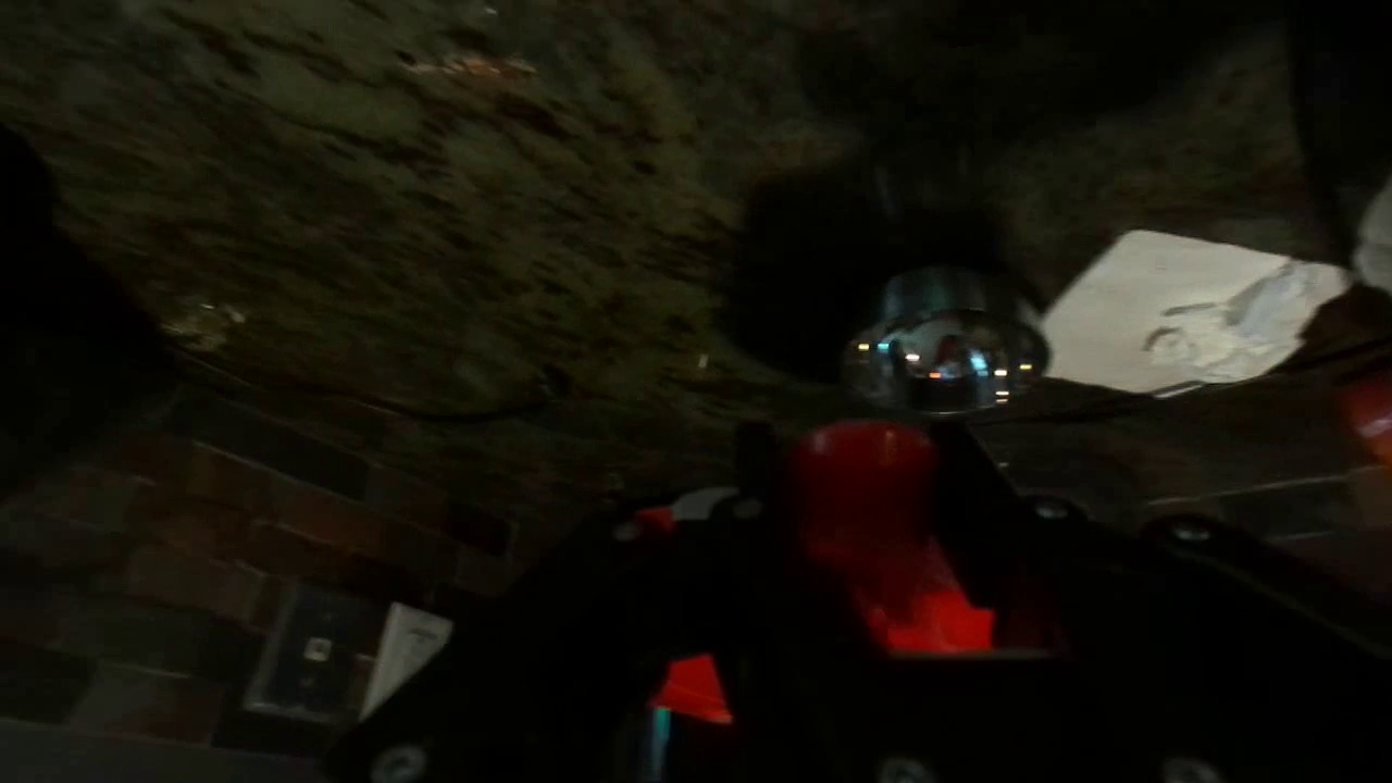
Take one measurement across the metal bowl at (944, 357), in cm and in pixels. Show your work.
Real size ~ 10.6 cm
Opposite edges: (863, 330), (1047, 355)
Size in the image = sqrt((1047 - 863)**2 + (355 - 330)**2) = 186 px
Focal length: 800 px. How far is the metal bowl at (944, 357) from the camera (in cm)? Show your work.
Distance from the camera = focal length * real size / size in the image = 800 * 10.6 / 186 = 45.6 cm
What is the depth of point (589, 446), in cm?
77.7
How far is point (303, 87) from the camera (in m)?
0.41
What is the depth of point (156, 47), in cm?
40.0
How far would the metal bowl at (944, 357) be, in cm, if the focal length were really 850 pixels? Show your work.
Distance from the camera = focal length * real size / size in the image = 850 * 10.6 / 186 = 48.4 cm
